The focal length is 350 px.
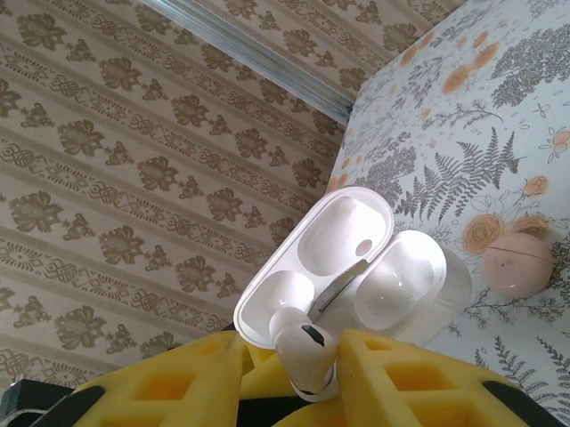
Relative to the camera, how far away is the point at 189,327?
1.999ft

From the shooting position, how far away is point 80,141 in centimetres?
58.7

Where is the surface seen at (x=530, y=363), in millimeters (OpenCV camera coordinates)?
(164, 102, 233)

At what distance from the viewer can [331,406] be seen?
98mm

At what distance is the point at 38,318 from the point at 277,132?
53.8 cm

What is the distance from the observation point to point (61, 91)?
587 mm

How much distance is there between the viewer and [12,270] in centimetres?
51.9

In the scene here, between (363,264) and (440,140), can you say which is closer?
(363,264)

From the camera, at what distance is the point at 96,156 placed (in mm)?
594

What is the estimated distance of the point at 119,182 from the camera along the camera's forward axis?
1.977 ft

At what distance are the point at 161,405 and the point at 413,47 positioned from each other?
0.670m

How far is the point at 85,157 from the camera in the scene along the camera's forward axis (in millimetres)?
587

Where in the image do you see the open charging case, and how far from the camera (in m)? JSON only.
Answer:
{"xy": [343, 258], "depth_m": 0.098}

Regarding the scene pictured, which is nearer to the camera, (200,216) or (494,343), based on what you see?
(494,343)

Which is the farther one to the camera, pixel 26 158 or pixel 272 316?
pixel 26 158

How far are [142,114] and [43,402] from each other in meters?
0.615

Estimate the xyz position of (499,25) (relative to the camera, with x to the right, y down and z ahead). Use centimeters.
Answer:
(25.6, -22.7, 41.5)

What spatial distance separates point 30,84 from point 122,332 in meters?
0.438
